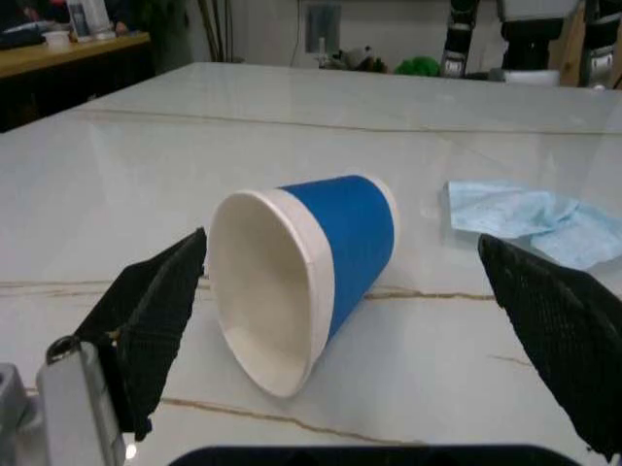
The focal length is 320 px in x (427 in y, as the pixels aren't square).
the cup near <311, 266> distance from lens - 139 mm.
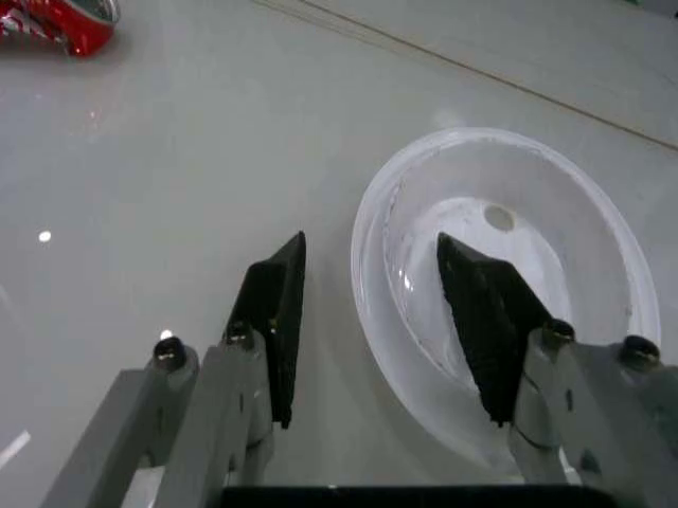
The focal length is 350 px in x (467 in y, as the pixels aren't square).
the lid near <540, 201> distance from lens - 169 mm.
